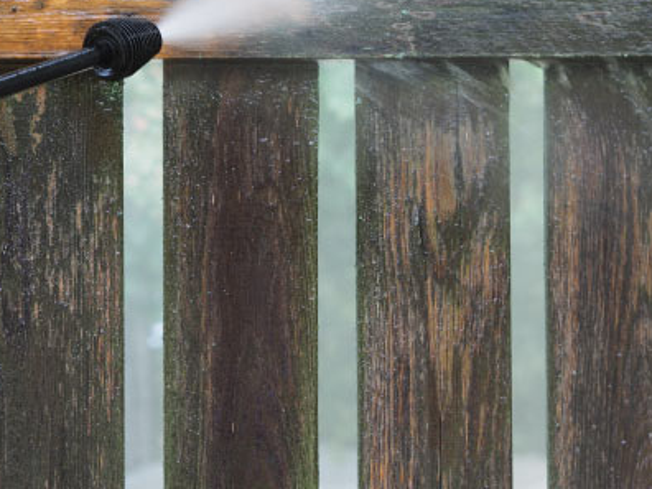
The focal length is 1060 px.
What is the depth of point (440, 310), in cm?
83.3
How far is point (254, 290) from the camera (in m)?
0.827
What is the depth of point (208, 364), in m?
0.825
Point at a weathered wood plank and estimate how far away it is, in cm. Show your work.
Position in the image: (241, 275)
Opposite edges: (241, 61), (241, 486)
Size in the image = 486 - 61 = 425 px
Actual size ≈ 33.0 cm
Distance from the camera = focal length × actual size / size in the image = 1060 × 33.0 / 425 = 82.3 cm
